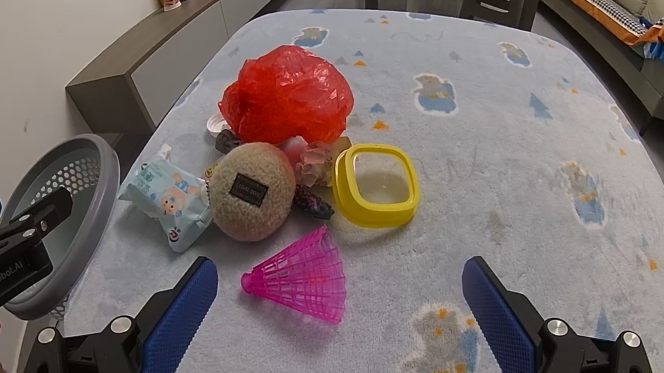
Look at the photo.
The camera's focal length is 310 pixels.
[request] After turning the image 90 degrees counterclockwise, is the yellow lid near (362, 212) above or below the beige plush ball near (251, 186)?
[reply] above
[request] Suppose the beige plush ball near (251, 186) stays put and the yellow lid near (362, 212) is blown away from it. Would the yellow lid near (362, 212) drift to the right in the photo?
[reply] yes
